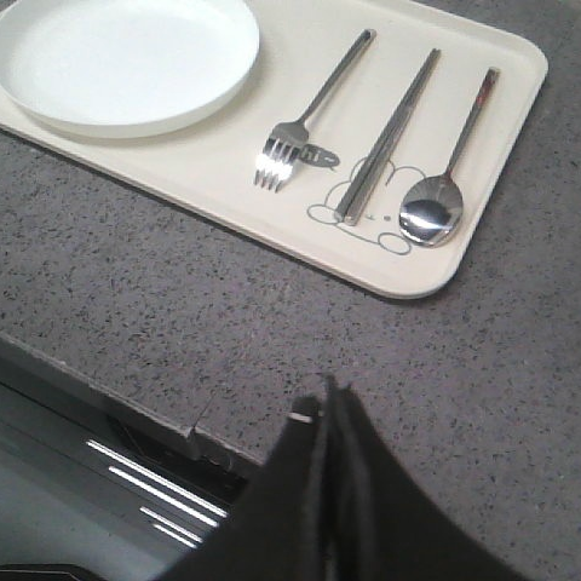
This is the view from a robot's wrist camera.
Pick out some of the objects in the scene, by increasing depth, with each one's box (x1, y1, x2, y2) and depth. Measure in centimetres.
metal spoon: [398, 68, 499, 247], 35.9 cm
metal chopsticks: [334, 48, 441, 225], 36.2 cm
metal fork: [254, 29, 375, 191], 38.3 cm

